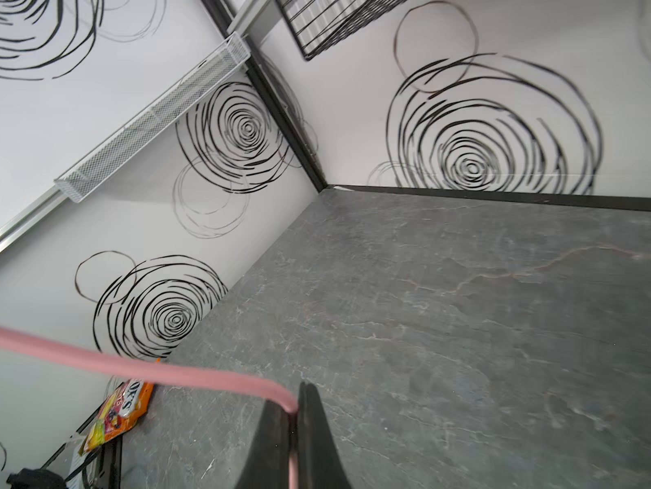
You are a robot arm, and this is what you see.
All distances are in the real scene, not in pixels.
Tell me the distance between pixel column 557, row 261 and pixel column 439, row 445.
Approximately 23.0 centimetres.

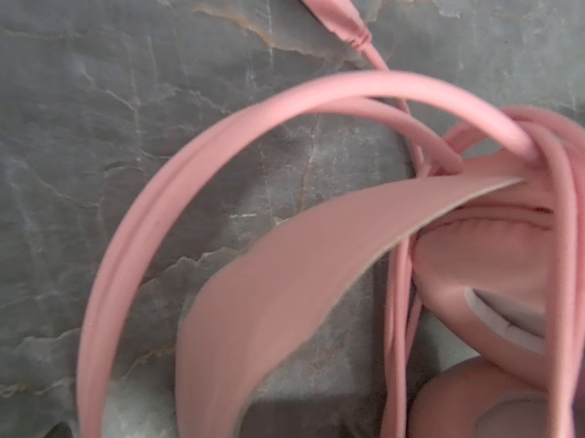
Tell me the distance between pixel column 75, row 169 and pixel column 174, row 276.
Approximately 4.3 centimetres.

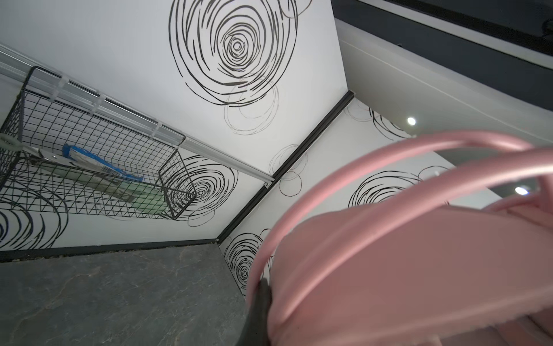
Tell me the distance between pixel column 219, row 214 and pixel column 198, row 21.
Approximately 70.5 centimetres.

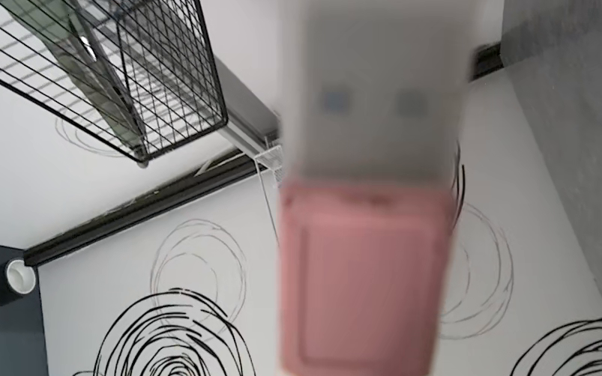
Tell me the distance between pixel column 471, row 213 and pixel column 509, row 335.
Approximately 17.9 centimetres.

